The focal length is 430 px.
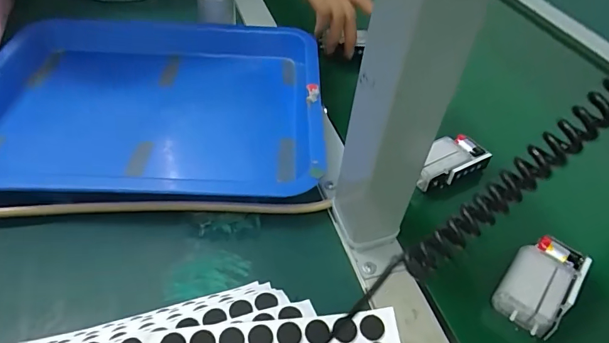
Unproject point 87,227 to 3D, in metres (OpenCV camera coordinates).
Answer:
(-0.169, 0.043, 0.334)

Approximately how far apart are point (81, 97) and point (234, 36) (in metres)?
0.177

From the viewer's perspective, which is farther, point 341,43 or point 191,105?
point 341,43

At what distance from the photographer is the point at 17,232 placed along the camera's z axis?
32.9cm

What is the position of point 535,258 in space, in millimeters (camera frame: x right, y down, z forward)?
(171, 64, 317)

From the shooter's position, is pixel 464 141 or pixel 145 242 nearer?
pixel 145 242

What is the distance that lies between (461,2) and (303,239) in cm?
20.8

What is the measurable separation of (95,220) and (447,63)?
28.1 cm

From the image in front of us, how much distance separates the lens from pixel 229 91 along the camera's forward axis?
0.471 m

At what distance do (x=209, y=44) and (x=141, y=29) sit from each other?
7.8 centimetres

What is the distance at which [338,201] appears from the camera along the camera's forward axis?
35.4cm

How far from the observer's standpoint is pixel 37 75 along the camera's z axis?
45.8cm

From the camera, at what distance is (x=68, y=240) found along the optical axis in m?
0.327

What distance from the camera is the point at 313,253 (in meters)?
0.335

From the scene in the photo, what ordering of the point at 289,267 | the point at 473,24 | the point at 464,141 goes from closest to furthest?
the point at 473,24 → the point at 289,267 → the point at 464,141

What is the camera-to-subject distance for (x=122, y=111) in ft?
1.436

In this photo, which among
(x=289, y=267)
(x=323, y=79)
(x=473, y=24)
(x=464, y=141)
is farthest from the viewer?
(x=323, y=79)

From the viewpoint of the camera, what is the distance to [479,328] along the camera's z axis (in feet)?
2.501

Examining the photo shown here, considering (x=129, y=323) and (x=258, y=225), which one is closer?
(x=129, y=323)

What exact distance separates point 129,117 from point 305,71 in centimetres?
20.1

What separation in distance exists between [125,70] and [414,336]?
397 millimetres

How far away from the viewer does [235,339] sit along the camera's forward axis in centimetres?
25.4

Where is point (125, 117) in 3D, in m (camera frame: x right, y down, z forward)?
(-0.182, -0.054, 0.434)
